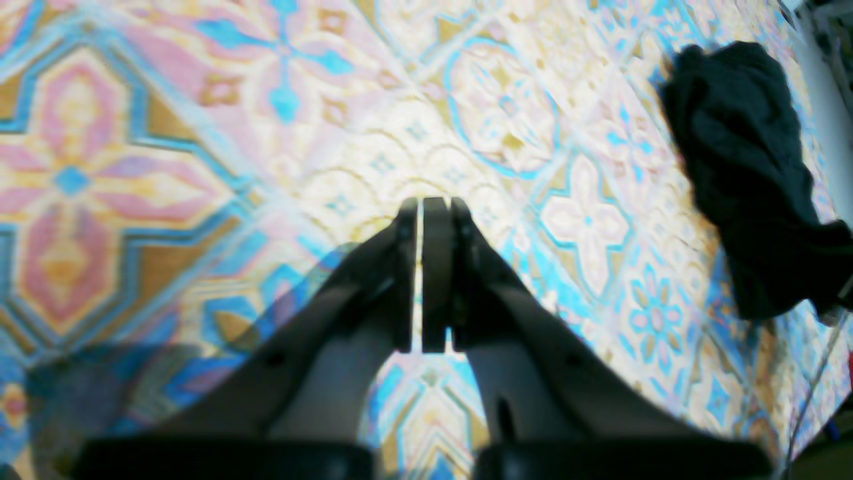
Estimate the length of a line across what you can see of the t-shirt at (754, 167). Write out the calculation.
True span ~ 23.9 cm
Endpoints: (710, 53), (805, 299)
Span in pixels = sqrt((805 - 710)**2 + (299 - 53)**2) = 264 px
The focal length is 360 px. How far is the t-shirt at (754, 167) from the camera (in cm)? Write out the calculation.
Depth = focal length * true span / span in pixels = 360 * 23.9 / 264 = 32.6 cm
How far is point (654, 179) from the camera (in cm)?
28.4
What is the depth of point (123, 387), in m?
0.109
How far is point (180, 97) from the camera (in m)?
0.130
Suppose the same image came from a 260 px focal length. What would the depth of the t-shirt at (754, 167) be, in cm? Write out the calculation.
Depth = focal length * true span / span in pixels = 260 * 23.9 / 264 = 23.5 cm
